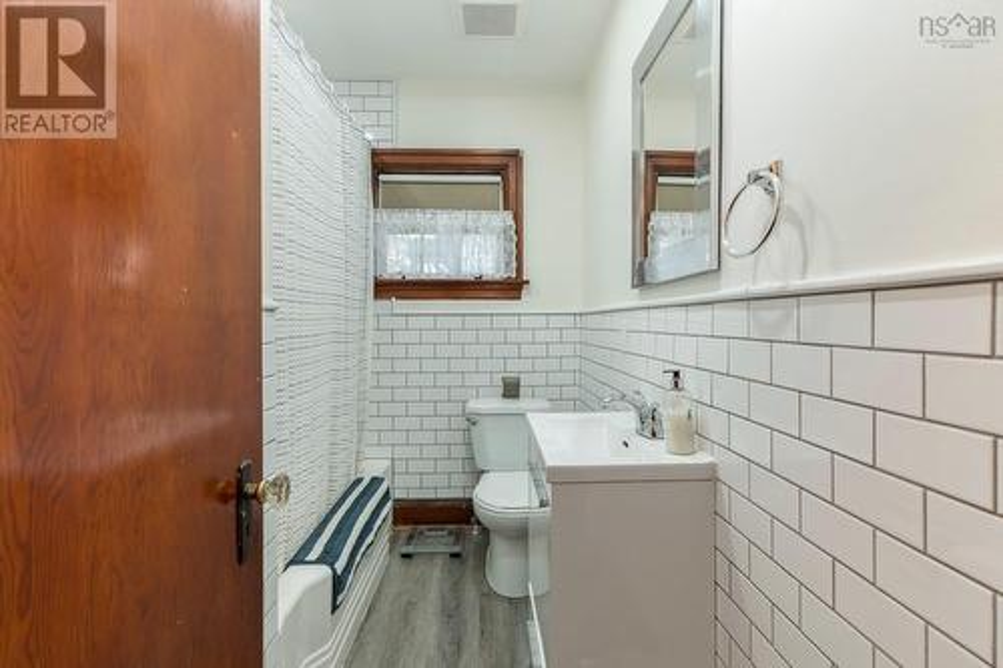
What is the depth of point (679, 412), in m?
1.333
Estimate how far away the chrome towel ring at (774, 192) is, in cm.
101.7
